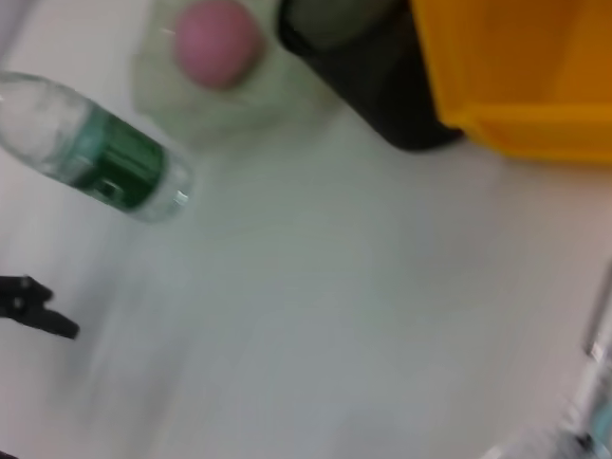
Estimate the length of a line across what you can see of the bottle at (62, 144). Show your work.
Actual size: about 5.7 cm
Edge pixels: (47, 176), (86, 97)
Apparent size = sqrt((86 - 47)^2 + (176 - 97)^2) = 88 px
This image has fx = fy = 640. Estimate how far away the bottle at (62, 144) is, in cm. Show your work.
Distance = focal length * actual size / apparent size = 640 * 5.7 / 88 = 41.5 cm
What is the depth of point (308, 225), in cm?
40.2
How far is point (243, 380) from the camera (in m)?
0.39
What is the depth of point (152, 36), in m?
0.51
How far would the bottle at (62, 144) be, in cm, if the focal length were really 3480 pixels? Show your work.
Distance = focal length * actual size / apparent size = 3480 * 5.7 / 88 = 225.4 cm
